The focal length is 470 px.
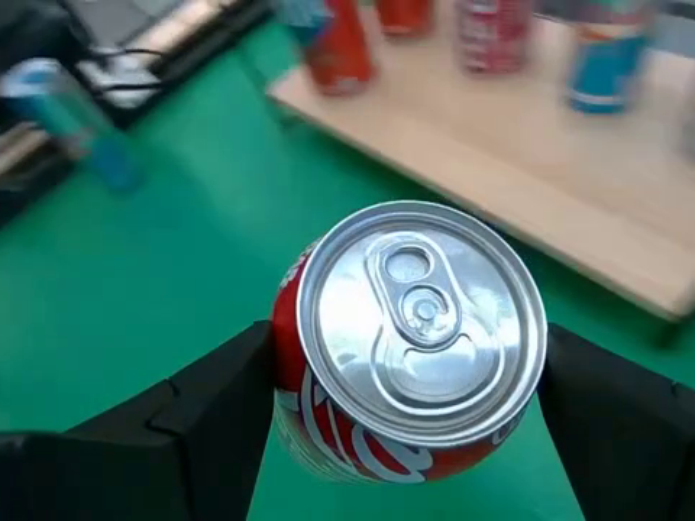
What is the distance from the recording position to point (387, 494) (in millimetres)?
290

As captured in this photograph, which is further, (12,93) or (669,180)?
(12,93)

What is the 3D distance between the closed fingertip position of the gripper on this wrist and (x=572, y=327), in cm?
25.2

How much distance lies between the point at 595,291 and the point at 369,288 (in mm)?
280

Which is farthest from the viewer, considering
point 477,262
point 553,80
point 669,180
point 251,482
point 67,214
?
point 67,214

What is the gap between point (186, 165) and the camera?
534 millimetres

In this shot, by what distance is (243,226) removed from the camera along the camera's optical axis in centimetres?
45.8

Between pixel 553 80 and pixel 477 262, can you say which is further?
pixel 553 80

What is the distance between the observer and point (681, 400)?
2.62 inches

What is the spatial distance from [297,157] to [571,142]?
10.44 inches

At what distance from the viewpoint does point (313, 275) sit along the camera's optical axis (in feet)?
0.338

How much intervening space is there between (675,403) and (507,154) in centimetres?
32.0

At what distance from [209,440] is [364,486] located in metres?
0.258

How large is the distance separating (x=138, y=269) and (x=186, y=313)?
0.086 metres

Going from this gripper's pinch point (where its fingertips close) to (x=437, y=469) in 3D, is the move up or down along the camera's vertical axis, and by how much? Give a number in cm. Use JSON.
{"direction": "down", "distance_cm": 2.4}

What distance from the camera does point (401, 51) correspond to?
46.3 centimetres

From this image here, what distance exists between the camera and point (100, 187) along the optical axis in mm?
554

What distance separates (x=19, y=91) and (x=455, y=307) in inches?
19.10

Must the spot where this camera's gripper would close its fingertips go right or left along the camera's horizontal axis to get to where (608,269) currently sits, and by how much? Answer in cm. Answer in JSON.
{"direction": "right", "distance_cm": 14.9}

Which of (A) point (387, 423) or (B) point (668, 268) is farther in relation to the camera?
(B) point (668, 268)

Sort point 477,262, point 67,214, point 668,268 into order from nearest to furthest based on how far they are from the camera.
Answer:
point 477,262, point 668,268, point 67,214

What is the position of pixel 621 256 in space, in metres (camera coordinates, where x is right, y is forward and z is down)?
(0.173, 0.287, -0.002)

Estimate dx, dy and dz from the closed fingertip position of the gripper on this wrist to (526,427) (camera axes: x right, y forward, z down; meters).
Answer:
(0.098, 0.180, 0.086)

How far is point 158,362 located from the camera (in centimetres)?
39.6

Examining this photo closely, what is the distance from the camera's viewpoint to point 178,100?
0.616m

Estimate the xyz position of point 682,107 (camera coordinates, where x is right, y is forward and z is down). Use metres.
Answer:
(0.247, 0.333, -0.112)

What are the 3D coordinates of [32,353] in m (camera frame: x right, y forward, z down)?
(-0.291, 0.438, 0.087)
